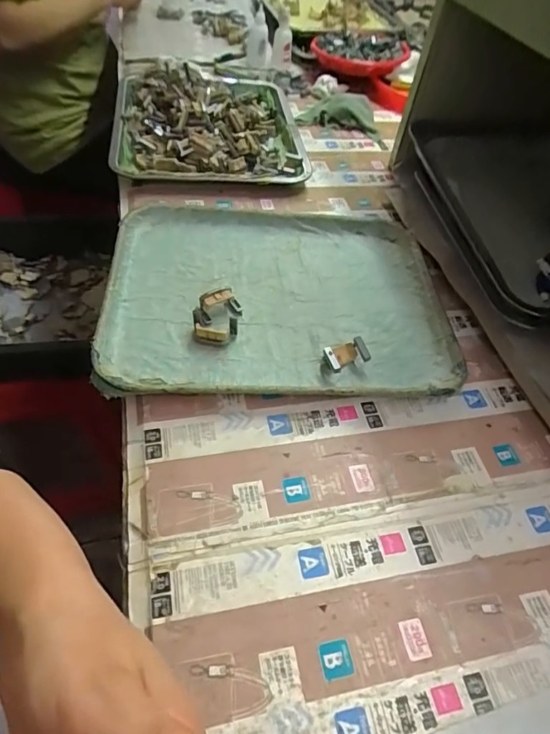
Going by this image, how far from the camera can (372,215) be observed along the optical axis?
1.975 feet

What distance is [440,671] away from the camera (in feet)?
0.975

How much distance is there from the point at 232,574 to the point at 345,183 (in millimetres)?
536

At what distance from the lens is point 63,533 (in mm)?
214

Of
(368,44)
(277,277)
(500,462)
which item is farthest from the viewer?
(368,44)

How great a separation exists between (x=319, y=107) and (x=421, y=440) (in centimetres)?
60.6

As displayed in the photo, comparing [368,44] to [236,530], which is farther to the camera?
[368,44]

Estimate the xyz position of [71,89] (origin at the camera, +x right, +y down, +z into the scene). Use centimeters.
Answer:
(-40.5, -55.4, 92.1)

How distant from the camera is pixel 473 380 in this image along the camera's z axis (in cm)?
45.2

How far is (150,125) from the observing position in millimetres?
639

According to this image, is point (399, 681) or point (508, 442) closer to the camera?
point (399, 681)

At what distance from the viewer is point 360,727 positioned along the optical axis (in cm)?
27.6

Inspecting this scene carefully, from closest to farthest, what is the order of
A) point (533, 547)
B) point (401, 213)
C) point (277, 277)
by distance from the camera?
point (533, 547)
point (277, 277)
point (401, 213)

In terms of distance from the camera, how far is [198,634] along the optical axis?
296 mm

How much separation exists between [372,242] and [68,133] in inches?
28.63

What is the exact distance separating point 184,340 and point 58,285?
18.50 inches

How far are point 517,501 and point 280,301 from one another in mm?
284

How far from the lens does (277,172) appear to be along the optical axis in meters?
0.601

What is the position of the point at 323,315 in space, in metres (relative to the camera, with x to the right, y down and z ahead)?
(0.050, -0.054, 0.480)

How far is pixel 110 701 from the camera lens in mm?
144

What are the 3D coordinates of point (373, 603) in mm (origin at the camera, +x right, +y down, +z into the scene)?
(68, 163, 319)

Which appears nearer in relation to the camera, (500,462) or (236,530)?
(236,530)

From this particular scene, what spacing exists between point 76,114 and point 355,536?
0.997 metres
